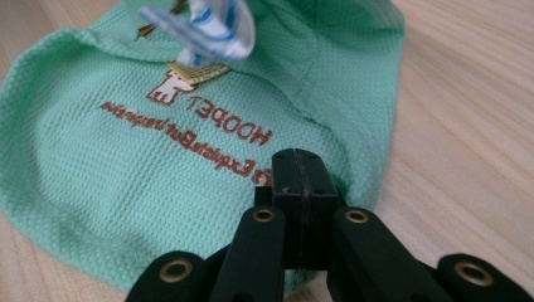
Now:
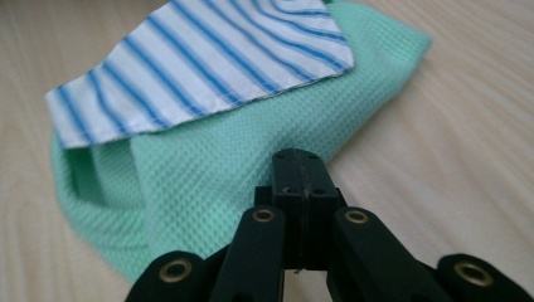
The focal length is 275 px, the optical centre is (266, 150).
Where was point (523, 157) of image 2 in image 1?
[463, 81]
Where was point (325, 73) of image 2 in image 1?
moved
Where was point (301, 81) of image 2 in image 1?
moved
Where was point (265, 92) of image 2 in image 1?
moved
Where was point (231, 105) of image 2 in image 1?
moved
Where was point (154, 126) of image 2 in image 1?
moved
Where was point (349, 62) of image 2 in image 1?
moved
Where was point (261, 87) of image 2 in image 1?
moved
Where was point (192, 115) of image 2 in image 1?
moved
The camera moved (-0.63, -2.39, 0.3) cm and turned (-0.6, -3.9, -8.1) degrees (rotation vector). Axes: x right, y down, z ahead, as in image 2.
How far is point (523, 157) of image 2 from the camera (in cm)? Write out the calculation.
Same point in image 1: (463, 81)
Lens distortion: small
Without the rotation = (463, 81) rotated by (0.6, 3.9, 8.1) degrees = (502, 106)
Disparity in y = 106 - 157 = -51 px
Pixels from centre = 106 - 150 = -44 px
Depth = (focal length * move down - pixels from centre * move ahead) / disparity = (275 * (-2.39) - (-44) * 0.3) / (-51) = (-657.25 - (-13.2)) / (-51) = -644.05 / (-51) = 12.6 cm
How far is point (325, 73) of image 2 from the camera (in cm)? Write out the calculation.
Same point in image 1: it moved, so can't triangulate
Depth by eye ≈ 13.4 cm
